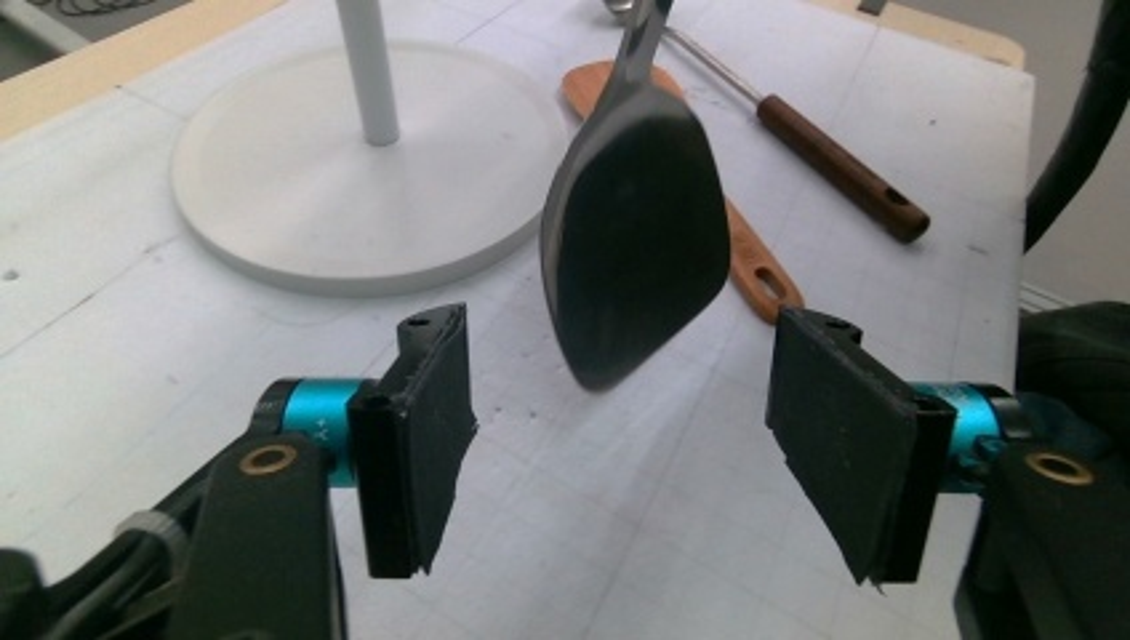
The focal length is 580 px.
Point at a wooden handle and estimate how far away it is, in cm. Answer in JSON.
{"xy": [846, 172], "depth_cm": 32.5}
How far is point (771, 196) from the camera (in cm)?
32.9
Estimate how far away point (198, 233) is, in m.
0.269
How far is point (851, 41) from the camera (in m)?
0.450
